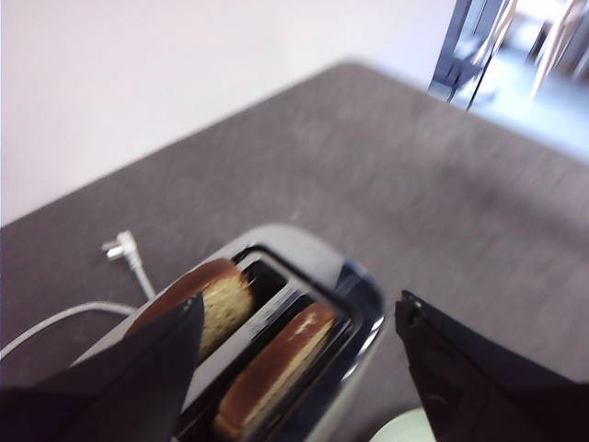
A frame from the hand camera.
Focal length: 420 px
Lining the jaws up with the bread at 262,384 requires a translation of 3 cm left and 12 cm down.
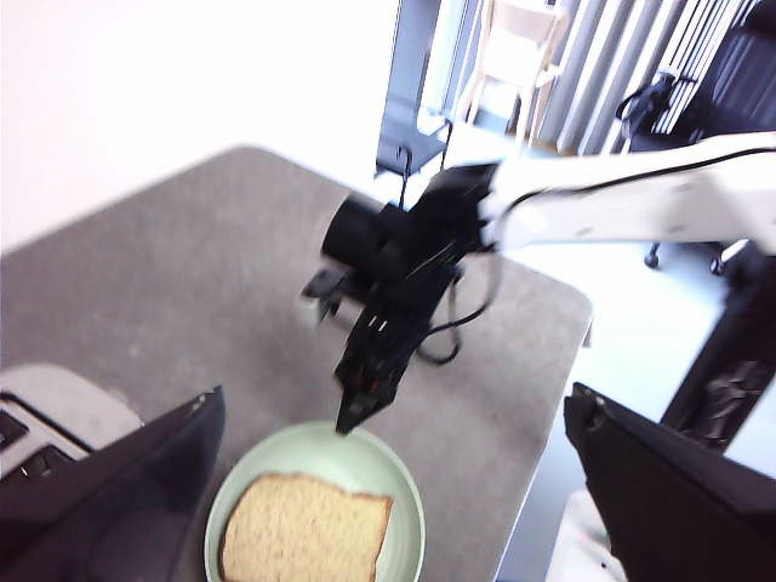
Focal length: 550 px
Lining the jaws up with the bread at 297,528 requires a translation of 2 cm left and 0 cm down.
